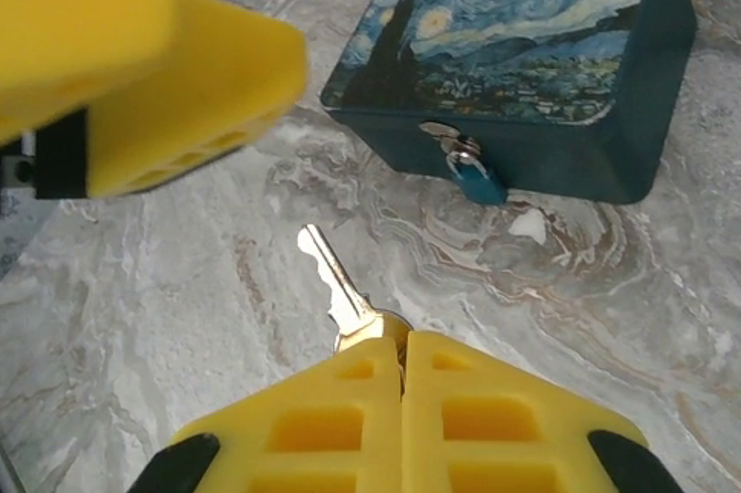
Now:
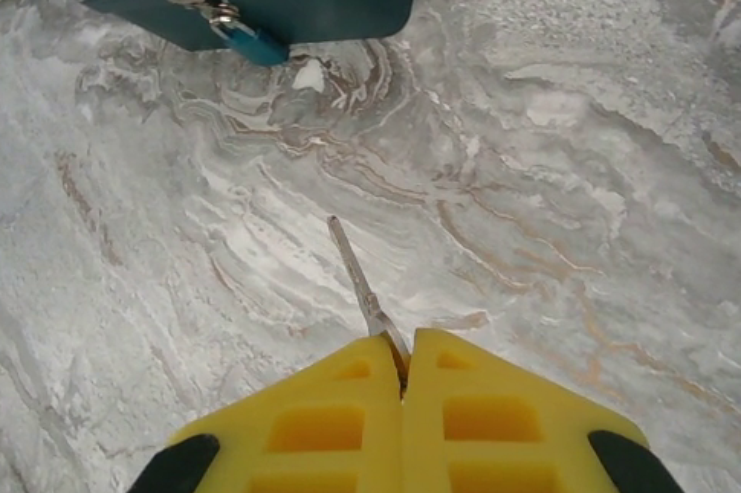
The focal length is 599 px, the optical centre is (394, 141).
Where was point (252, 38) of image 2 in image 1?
[483, 177]
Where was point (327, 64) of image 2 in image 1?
[551, 218]
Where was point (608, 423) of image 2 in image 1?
on the gripper
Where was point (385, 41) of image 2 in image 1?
[621, 209]
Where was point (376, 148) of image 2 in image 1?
[603, 317]
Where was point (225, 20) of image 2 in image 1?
[463, 155]
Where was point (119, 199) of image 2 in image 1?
[297, 298]
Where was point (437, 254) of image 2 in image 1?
[673, 453]
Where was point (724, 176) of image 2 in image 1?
out of view
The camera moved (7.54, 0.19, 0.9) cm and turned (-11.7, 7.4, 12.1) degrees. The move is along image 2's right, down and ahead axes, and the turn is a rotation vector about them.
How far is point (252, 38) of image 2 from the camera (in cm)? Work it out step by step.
Same point in image 1: (483, 177)
Lens distortion: small
Corrected for the turn = (483, 177) rotated by (11.7, -7.4, -12.1) degrees = (398, 44)
Disparity in x = 398 - 252 = 146 px
Pixels from centre = 398 - 394 = 4 px
Depth = (focal length * move right - pixels from centre * move ahead) / disparity = (599 * 7.54 - 4 * 0.9) / 146 = (4516.46 - 3.6) / 146 = 4512.86 / 146 = 30.9 cm
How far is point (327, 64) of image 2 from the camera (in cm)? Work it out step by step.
Same point in image 1: (551, 218)
Lens distortion: small
Corrected for the turn = (551, 218) rotated by (11.7, -7.4, -12.1) degrees = (470, 70)
Disparity in x = 470 - 327 = 143 px
Pixels from centre = 470 - 394 = 76 px
Depth = (focal length * move right - pixels from centre * move ahead) / disparity = (599 * 7.54 - 76 * 0.9) / 143 = (4516.46 - 68.4) / 143 = 4448.06 / 143 = 31.1 cm
